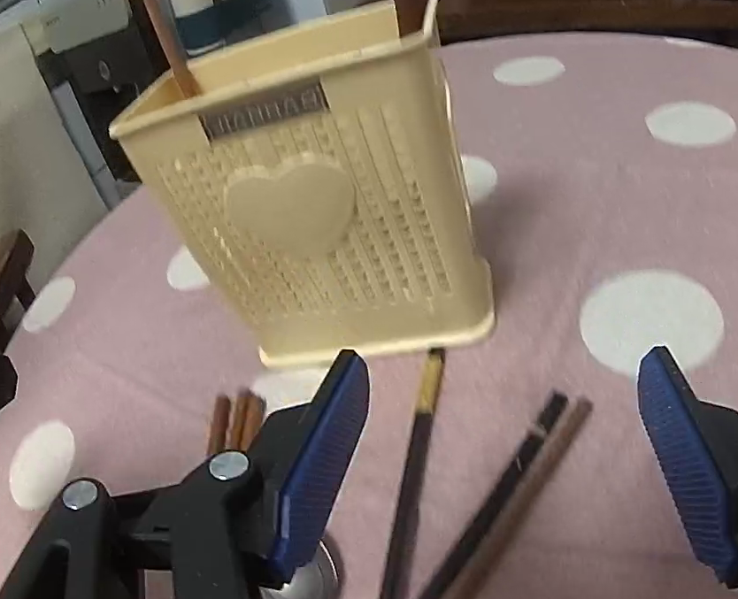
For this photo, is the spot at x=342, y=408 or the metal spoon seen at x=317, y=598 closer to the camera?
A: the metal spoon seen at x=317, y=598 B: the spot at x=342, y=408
B
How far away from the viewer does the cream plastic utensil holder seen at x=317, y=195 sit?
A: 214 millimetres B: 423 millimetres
A
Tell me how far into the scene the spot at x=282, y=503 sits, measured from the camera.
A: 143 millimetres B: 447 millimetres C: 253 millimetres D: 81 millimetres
D
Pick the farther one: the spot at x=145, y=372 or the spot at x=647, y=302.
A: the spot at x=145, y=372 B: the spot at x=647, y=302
A
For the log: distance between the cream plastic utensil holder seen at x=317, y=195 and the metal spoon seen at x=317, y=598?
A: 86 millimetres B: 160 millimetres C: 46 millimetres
B
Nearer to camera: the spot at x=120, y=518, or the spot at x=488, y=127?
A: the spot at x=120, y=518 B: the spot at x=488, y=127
A
